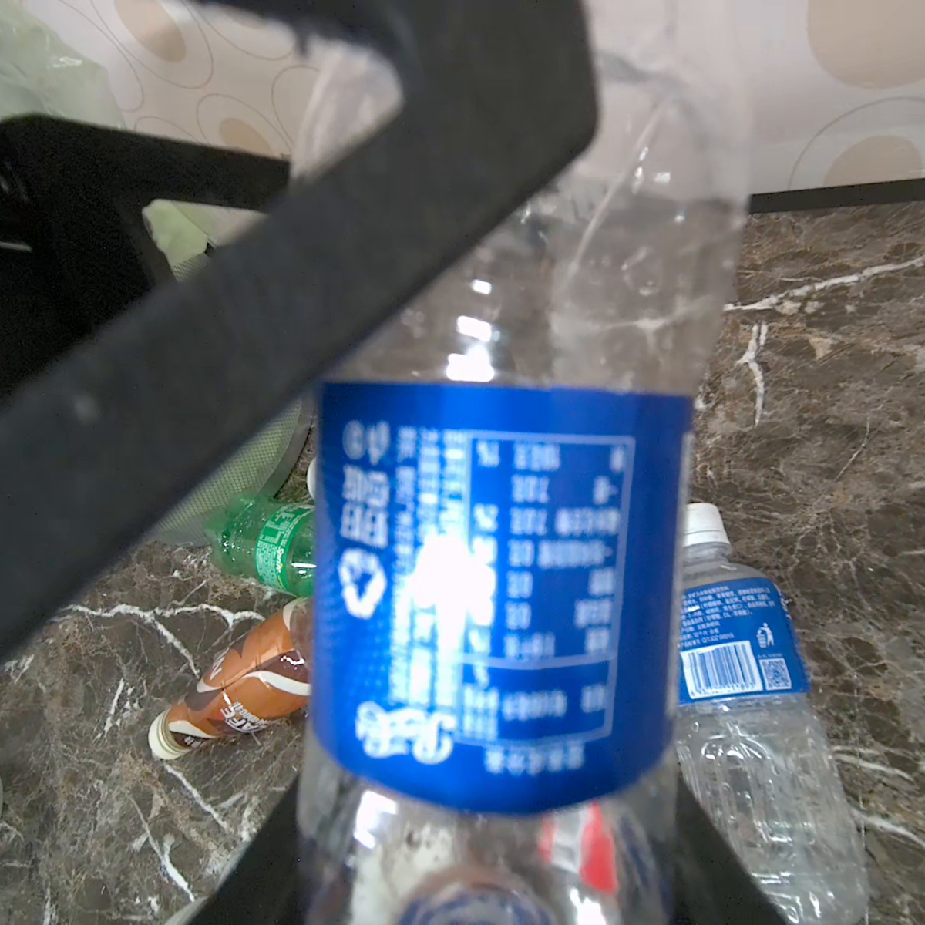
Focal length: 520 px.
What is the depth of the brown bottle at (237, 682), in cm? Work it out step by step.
Physical size ≈ 5.2 cm
Edges: (218, 656), (267, 725)
Apparent size = √((267 − 218)² + (725 − 656)²) = 85 px
Distance from the camera = focal length × physical size / apparent size = 520 × 5.2 / 85 = 31.8 cm
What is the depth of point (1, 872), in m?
0.416
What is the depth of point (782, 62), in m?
0.337
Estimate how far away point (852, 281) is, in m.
0.332
